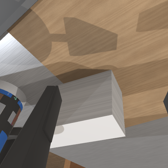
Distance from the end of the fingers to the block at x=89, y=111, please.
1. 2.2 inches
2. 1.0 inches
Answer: 1
